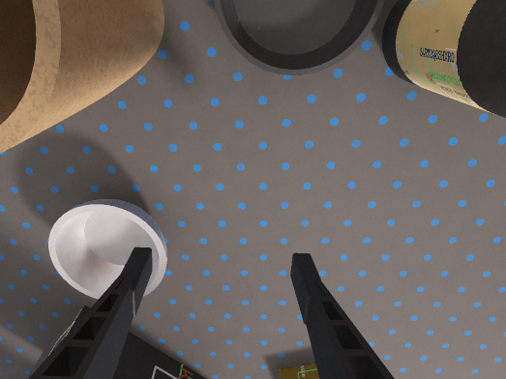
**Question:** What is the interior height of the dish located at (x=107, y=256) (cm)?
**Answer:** 1.7

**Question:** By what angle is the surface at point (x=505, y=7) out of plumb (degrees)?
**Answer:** 25

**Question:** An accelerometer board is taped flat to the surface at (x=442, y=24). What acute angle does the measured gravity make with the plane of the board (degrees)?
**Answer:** 0

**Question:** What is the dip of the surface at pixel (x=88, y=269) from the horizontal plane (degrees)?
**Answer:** 65

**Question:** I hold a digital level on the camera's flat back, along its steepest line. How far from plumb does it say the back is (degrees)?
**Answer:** 63

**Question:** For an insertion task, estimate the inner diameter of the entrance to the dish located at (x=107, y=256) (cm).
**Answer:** 5.3

